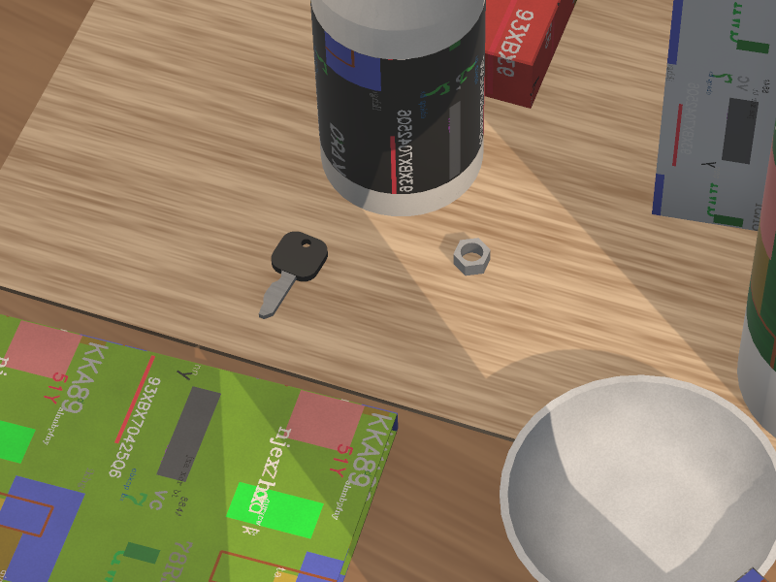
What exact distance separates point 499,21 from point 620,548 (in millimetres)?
235

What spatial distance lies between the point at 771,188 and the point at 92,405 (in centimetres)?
27.2

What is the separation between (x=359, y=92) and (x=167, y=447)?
0.498 feet

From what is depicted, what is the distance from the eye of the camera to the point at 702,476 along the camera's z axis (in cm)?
99.9

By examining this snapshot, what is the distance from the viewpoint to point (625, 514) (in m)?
0.992

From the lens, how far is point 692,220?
1072 mm

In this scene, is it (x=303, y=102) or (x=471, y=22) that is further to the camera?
(x=303, y=102)

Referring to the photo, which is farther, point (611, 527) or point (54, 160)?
point (54, 160)

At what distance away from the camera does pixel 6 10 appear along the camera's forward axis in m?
1.147

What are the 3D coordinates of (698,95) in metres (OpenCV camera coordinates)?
(0.116, -0.073, 1.008)

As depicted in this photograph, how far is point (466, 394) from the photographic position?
102.8cm

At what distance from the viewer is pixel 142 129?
1.105 metres

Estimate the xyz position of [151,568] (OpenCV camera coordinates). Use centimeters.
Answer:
(-8.6, 10.1, 97.7)

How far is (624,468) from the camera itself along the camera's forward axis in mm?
1003

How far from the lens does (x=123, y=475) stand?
1000mm

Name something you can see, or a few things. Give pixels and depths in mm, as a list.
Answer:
- bowl (640, 486): 999 mm

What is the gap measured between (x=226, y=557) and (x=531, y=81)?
9.57 inches

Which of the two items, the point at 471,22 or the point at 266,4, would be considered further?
the point at 266,4
